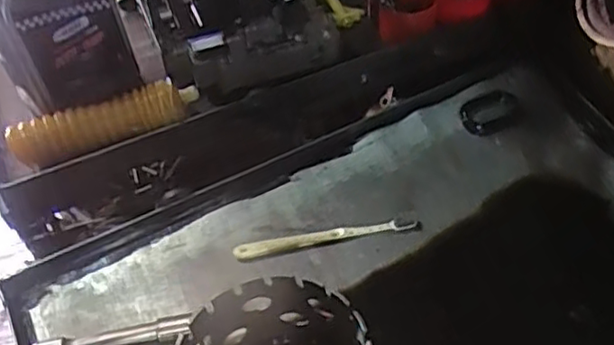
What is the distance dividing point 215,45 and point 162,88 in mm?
68

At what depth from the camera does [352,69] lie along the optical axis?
2.324 feet

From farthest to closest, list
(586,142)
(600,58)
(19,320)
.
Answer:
(586,142) > (19,320) > (600,58)

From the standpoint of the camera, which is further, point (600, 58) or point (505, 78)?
point (505, 78)

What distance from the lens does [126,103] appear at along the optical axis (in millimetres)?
656

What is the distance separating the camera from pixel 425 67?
0.75 meters

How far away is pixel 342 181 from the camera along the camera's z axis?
27.21 inches

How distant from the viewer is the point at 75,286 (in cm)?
63.1

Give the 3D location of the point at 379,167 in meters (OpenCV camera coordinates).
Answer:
(0.078, -0.005, 0.700)

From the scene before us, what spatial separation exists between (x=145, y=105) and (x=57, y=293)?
0.20m

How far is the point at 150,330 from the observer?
0.59 m

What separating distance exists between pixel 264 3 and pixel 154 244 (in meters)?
0.26

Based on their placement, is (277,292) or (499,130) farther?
(499,130)

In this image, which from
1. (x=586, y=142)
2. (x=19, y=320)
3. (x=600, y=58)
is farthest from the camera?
(x=586, y=142)

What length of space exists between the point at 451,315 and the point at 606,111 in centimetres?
31.0

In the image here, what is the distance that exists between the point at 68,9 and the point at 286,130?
252mm

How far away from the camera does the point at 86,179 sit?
0.66 metres

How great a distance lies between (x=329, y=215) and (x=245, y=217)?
8.5 centimetres

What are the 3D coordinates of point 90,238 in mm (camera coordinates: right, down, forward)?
(-209, 64, 639)

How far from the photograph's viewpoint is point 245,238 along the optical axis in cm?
65.6

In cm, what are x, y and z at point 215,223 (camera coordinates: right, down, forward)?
(-9.2, 5.2, 66.2)

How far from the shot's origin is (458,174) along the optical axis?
686 mm

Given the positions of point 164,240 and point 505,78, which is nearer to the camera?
point 164,240
